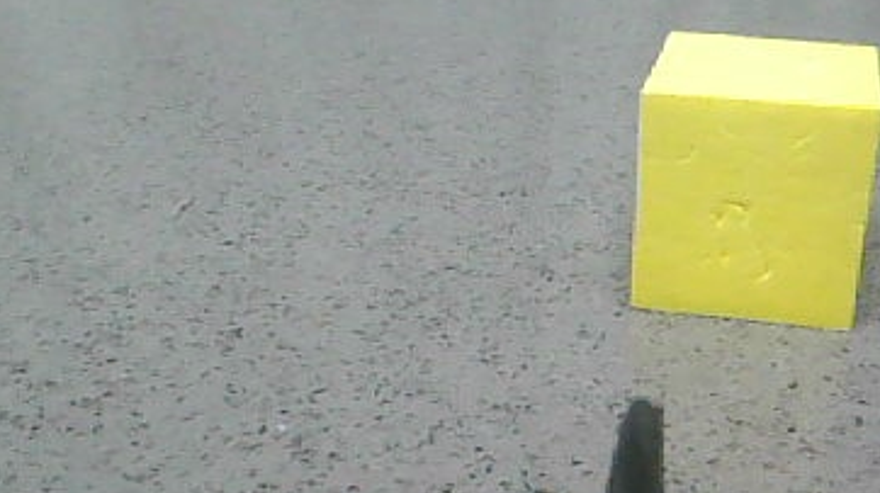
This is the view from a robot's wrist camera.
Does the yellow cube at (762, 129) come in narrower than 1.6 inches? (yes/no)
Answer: no
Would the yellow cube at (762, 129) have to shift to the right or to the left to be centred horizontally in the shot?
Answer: left
